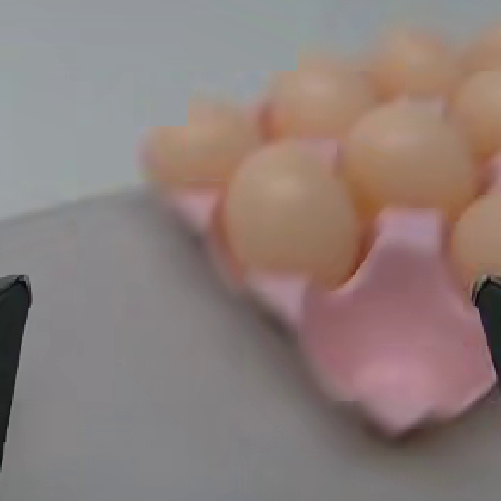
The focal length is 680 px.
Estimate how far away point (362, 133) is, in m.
0.21
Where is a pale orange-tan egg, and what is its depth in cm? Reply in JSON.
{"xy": [403, 159], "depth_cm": 20.1}
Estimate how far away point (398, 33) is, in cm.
26.3
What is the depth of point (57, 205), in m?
0.26
